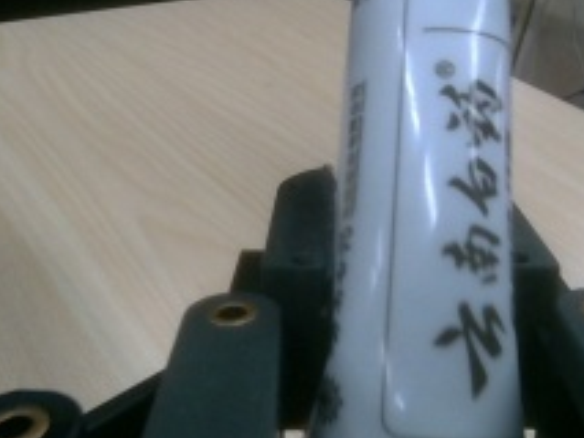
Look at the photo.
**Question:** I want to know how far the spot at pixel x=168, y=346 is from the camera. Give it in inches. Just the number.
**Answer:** 10

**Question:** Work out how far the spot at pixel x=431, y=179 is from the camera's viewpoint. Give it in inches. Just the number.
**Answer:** 3

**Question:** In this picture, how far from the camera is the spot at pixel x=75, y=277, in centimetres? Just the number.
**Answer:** 27

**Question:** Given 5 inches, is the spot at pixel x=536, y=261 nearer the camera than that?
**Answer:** yes

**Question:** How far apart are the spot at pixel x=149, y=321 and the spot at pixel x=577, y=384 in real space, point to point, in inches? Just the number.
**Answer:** 8

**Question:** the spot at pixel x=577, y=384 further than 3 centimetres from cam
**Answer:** yes

